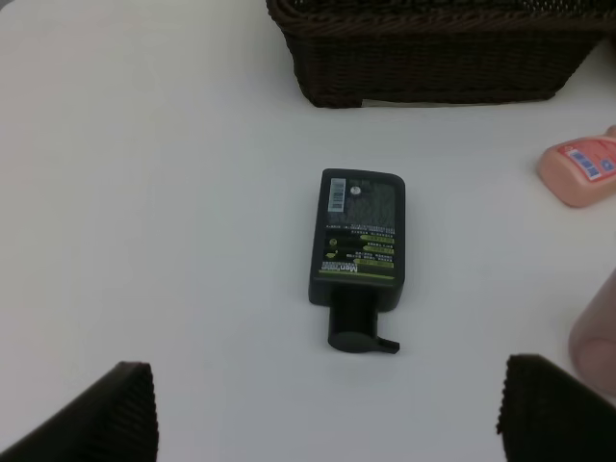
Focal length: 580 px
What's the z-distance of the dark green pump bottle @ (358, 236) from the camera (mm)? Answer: 406
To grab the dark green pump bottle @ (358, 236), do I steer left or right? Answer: right
